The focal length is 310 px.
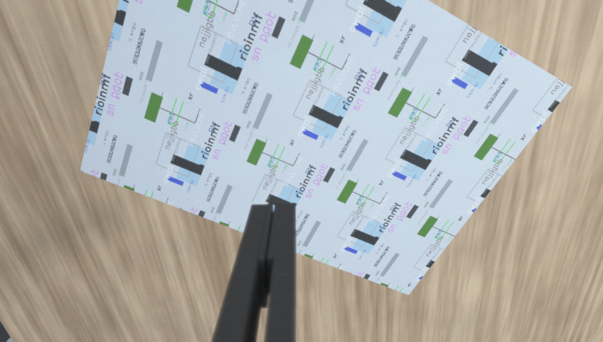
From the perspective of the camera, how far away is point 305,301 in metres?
0.291

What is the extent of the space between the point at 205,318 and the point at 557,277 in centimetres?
33.1

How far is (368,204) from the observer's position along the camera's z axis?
253mm

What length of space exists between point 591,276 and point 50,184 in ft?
1.549

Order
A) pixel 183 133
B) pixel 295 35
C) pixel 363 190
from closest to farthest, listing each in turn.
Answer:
pixel 295 35 < pixel 183 133 < pixel 363 190

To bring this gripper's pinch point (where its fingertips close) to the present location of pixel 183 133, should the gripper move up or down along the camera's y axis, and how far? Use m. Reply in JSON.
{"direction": "up", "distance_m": 0.049}

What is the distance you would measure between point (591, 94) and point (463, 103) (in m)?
0.092

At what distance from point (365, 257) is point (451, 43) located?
179 mm

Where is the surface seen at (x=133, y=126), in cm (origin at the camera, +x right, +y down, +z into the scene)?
(-12.0, -3.2, 22.3)

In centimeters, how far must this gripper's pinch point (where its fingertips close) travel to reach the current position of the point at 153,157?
14.7

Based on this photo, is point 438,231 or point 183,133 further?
point 438,231

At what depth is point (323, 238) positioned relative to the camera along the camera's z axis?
10.40 inches

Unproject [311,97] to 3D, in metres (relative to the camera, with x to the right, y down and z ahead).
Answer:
(0.007, -0.052, 0.218)

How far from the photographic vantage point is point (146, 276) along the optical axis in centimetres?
27.5

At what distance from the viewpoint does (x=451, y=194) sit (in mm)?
251

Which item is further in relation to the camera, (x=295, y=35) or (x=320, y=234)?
(x=320, y=234)

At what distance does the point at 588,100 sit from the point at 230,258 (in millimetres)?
300

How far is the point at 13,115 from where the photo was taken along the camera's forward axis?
218 millimetres

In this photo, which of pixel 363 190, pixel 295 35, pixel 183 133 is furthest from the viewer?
pixel 363 190

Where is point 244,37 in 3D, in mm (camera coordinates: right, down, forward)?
(-37, -87, 202)

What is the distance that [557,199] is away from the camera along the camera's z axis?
0.256m

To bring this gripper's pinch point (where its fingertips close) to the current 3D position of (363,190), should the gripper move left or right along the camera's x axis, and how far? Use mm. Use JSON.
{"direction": "right", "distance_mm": 60}

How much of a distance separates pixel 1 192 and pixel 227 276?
18.7 cm

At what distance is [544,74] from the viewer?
0.709ft

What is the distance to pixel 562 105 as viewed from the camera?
0.739ft

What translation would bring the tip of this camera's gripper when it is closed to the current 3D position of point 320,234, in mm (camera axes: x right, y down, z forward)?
(27, 32, 134)

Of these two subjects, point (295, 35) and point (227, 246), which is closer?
point (295, 35)
